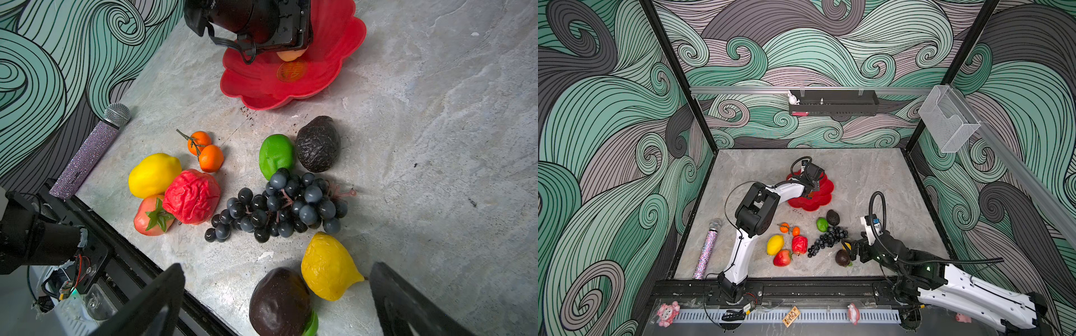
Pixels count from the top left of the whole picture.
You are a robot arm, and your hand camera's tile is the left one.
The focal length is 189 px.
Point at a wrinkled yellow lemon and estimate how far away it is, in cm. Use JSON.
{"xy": [328, 266], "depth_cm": 16.8}
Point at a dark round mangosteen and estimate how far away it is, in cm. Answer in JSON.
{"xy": [278, 301], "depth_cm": 16.5}
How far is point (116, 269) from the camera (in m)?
0.311
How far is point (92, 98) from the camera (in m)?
0.562
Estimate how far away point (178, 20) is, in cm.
71.5
